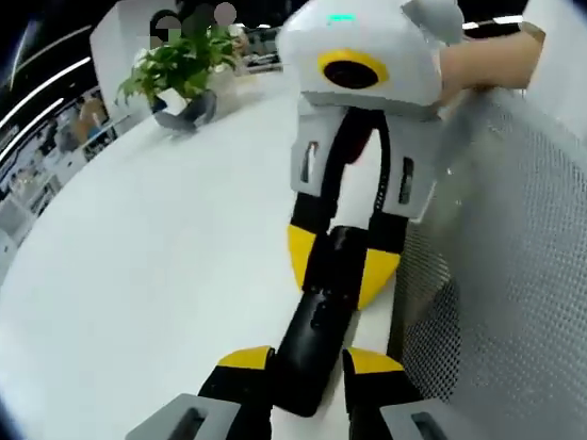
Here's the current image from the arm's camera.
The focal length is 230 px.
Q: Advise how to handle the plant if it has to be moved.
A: Lift it by the pot, keeping it upright.
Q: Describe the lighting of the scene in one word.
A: Bright
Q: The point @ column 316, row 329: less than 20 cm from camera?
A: Yes
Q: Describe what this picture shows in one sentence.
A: Two grippers with black and yellow fingers are at a long black object over a white table, with a leafy plant and a mesh container nearby.
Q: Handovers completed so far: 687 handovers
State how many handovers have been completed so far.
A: 687 handovers
